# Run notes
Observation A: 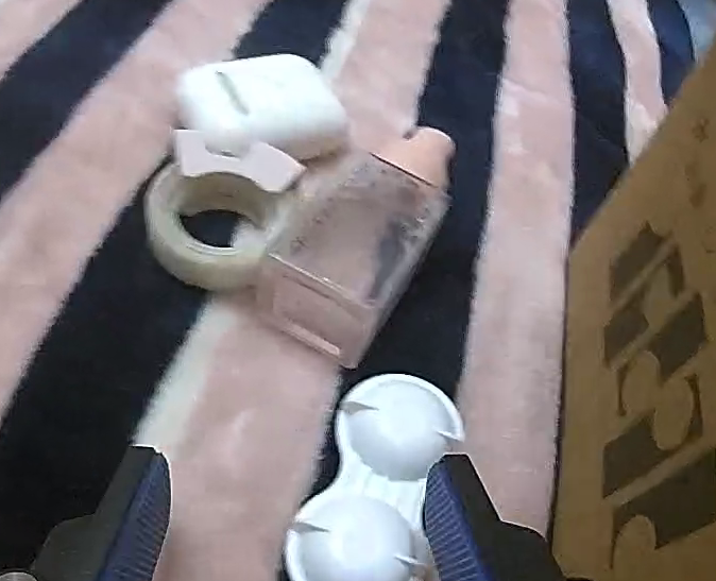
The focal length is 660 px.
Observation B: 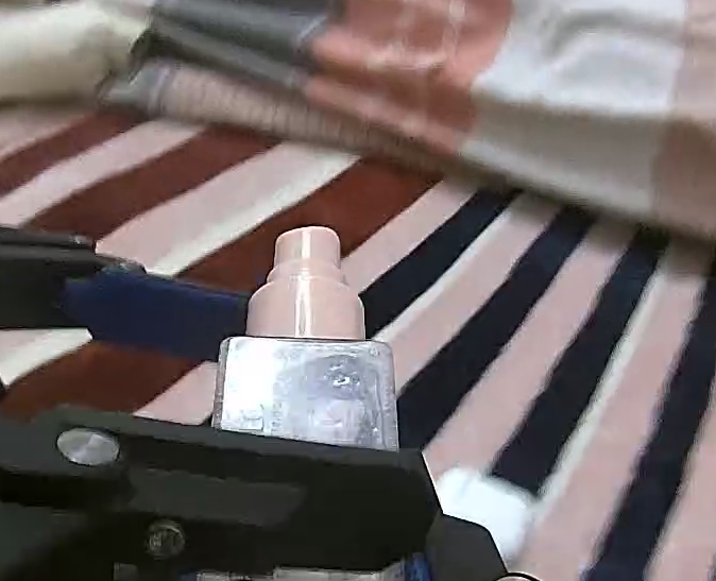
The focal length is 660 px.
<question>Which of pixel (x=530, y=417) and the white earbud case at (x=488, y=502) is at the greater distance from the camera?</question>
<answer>Pixel (x=530, y=417).</answer>
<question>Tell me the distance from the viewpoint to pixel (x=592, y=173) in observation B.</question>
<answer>That's 502 mm.</answer>
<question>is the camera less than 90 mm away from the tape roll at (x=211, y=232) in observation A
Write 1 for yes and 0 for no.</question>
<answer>0</answer>
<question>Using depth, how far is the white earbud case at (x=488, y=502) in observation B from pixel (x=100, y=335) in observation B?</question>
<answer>Around 218 mm.</answer>
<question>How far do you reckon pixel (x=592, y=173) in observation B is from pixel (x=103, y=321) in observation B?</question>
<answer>Around 449 mm, point to point.</answer>
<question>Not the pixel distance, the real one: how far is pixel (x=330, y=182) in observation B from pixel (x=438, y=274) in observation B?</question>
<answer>Just about 144 mm.</answer>
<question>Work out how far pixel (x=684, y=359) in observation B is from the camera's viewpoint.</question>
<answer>That's 408 mm.</answer>
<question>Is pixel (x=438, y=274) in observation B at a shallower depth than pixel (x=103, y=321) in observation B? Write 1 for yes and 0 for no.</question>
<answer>0</answer>
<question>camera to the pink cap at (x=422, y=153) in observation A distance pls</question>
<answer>202 mm.</answer>
